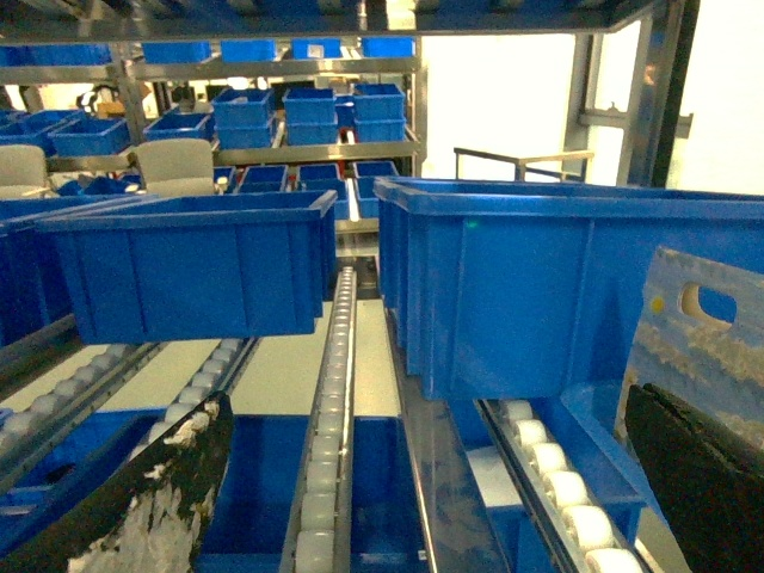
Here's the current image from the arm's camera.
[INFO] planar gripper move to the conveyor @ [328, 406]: Left: 0.067 m, down: 0.256 m.
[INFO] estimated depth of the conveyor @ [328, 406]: 0.462 m.
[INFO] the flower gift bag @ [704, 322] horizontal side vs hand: Right.
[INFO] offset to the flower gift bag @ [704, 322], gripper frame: Right: 0.172 m, down: 0.082 m, forward: 0.152 m.
